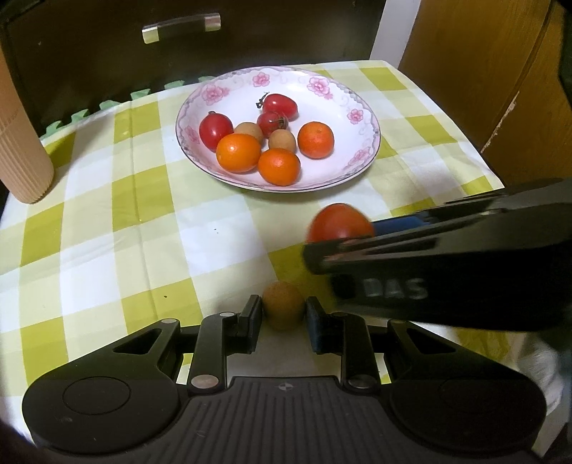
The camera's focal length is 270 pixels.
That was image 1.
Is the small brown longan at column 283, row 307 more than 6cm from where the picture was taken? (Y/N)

Y

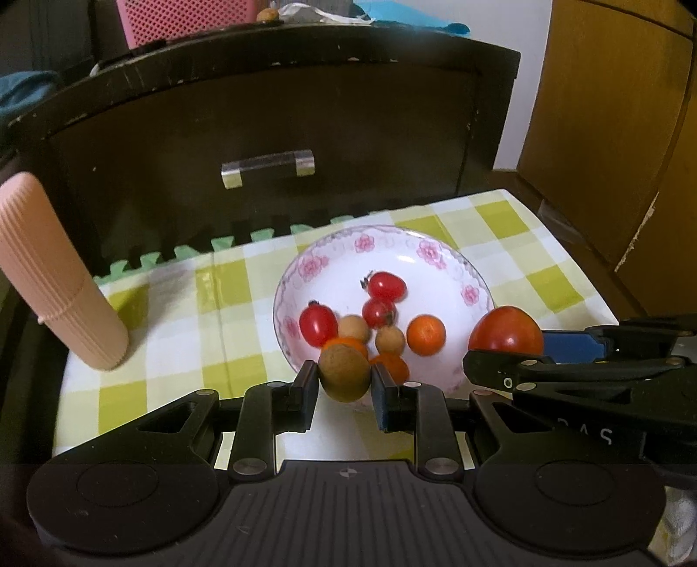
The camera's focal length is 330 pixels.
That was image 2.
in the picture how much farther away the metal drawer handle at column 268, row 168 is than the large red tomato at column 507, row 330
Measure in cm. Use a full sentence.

The extra depth of the metal drawer handle at column 268, row 168 over the large red tomato at column 507, row 330 is 13.5cm.

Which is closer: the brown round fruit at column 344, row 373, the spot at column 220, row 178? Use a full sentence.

Of the brown round fruit at column 344, row 373 and the spot at column 220, row 178, the shallower in depth is the brown round fruit at column 344, row 373.

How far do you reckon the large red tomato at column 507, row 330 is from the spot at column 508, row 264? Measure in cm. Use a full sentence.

The estimated distance from the spot at column 508, row 264 to the large red tomato at column 507, row 330 is 21.1cm.

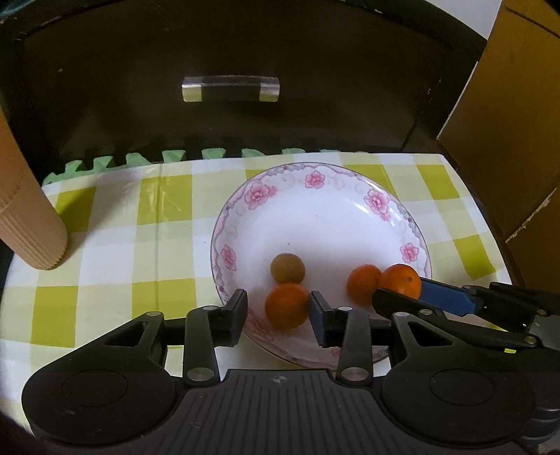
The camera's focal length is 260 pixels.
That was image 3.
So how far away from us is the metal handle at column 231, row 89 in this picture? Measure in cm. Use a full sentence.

The depth of the metal handle at column 231, row 89 is 21.1cm.

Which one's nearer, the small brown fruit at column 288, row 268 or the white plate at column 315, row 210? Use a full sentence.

Measured from the camera, the closer of the small brown fruit at column 288, row 268 and the white plate at column 315, row 210 is the small brown fruit.

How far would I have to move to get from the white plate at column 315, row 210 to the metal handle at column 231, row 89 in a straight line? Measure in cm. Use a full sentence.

The straight-line distance between the white plate at column 315, row 210 and the metal handle at column 231, row 89 is 14.0cm.

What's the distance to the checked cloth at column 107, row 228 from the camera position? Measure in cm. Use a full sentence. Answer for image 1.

From the lens, the checked cloth at column 107, row 228 is about 18.5cm away.

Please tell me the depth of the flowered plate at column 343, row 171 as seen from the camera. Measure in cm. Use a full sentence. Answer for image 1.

The depth of the flowered plate at column 343, row 171 is 20.6cm.

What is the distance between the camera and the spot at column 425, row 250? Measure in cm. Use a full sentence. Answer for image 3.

The depth of the spot at column 425, row 250 is 21.0cm.

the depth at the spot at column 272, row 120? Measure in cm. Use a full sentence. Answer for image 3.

The spot at column 272, row 120 sits 26.6cm from the camera.

